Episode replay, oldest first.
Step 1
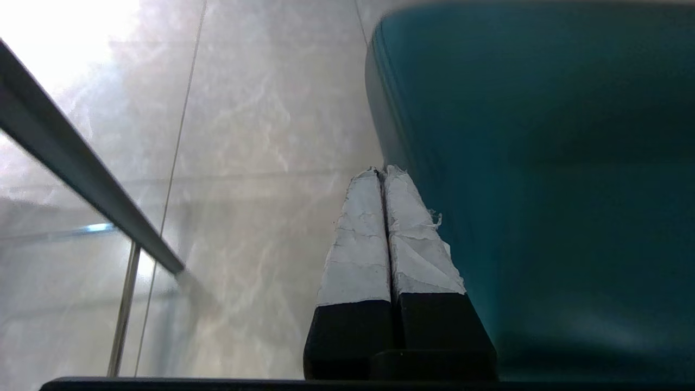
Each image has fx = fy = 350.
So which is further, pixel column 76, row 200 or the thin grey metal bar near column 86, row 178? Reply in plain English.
Pixel column 76, row 200 lies farther out.

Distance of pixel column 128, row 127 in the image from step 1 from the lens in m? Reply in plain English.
The depth is 0.996 m.

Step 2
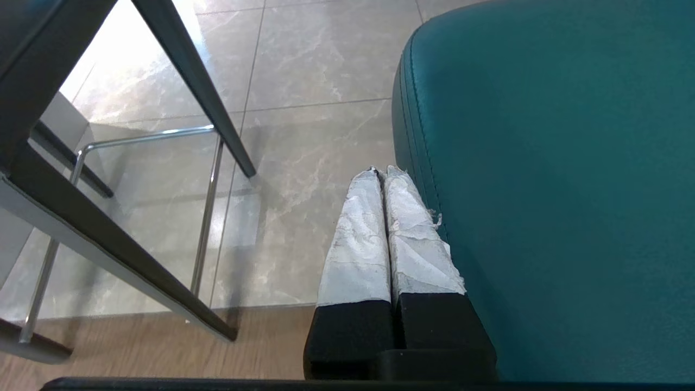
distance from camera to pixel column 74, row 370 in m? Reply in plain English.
I'd say 0.711 m.

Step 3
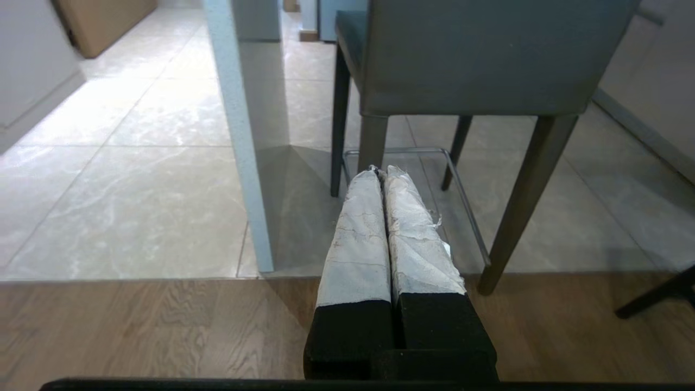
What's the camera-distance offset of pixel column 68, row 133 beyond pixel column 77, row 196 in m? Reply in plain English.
By about 0.244 m.

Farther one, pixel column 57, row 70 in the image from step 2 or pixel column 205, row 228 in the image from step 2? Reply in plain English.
Pixel column 205, row 228 in the image from step 2 is more distant.

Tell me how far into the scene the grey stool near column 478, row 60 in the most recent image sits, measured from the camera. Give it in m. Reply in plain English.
It's roughly 0.500 m from the lens.

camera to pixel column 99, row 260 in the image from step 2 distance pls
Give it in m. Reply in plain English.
Approximately 0.398 m.

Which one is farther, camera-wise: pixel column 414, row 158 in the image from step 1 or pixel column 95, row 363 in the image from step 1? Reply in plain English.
Pixel column 95, row 363 in the image from step 1, it's more distant.

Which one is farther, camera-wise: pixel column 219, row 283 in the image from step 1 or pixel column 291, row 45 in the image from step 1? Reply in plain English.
Pixel column 291, row 45 in the image from step 1 is the farther one.

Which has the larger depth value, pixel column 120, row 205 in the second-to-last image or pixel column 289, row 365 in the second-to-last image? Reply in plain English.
The farther one is pixel column 120, row 205 in the second-to-last image.

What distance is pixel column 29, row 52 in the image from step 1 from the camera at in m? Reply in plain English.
1.126 m, roughly.

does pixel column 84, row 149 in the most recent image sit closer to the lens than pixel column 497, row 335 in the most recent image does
No

